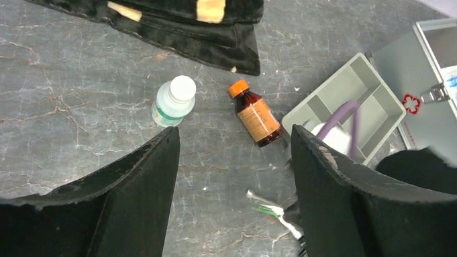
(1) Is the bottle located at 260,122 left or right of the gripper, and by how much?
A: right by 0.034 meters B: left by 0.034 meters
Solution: A
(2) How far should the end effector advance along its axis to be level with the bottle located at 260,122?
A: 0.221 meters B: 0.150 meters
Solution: B
